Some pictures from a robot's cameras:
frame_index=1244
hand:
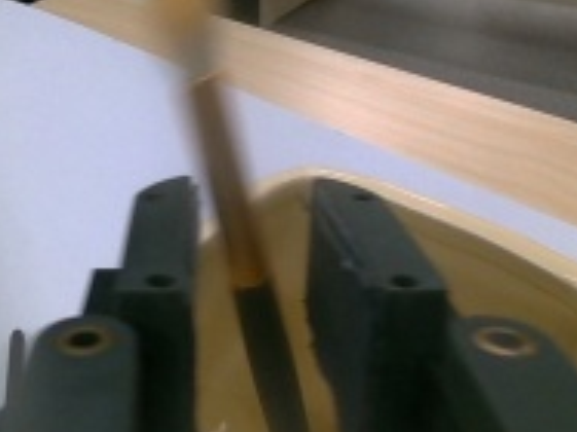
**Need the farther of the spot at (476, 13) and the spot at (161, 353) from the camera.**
The spot at (476, 13).

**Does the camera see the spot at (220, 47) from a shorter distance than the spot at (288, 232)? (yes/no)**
No.

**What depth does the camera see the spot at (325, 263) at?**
9.7 centimetres.

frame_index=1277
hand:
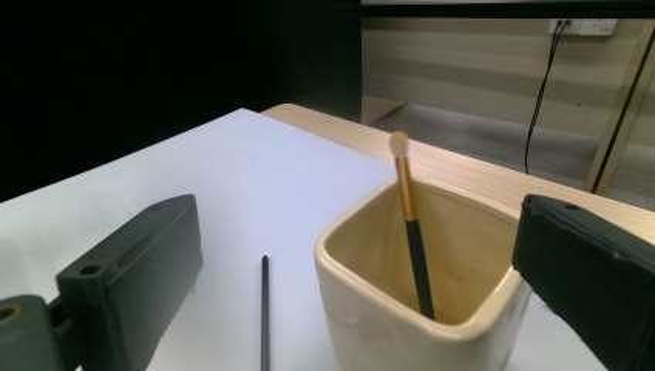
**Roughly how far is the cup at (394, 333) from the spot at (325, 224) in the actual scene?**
21.0 centimetres.

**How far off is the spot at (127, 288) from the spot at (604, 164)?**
153.8 centimetres.

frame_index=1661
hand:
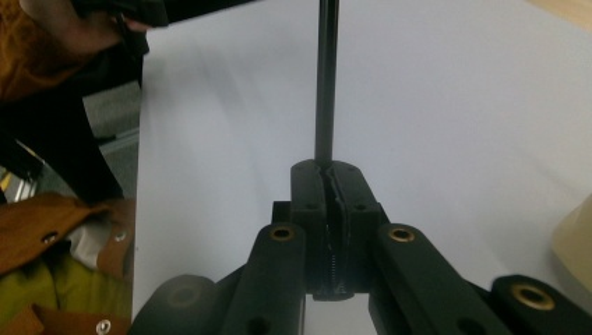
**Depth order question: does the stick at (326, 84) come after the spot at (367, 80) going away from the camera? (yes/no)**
No.

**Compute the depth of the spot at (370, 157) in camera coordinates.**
26.6 centimetres.

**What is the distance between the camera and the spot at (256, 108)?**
33.2 centimetres.

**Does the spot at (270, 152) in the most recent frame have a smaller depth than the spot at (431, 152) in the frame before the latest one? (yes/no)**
Yes.

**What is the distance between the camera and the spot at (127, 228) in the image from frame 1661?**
32.6 centimetres.

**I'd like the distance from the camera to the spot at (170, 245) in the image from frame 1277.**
7.6 centimetres.

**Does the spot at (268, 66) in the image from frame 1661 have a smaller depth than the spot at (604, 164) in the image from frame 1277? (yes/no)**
Yes.

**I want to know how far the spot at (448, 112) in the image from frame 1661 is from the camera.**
28.3 centimetres.

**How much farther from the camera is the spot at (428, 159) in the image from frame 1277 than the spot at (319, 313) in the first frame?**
34.8 centimetres.

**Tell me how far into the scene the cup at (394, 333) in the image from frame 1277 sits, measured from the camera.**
12.6 centimetres.

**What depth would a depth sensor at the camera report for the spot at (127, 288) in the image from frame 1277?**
6.1 centimetres.

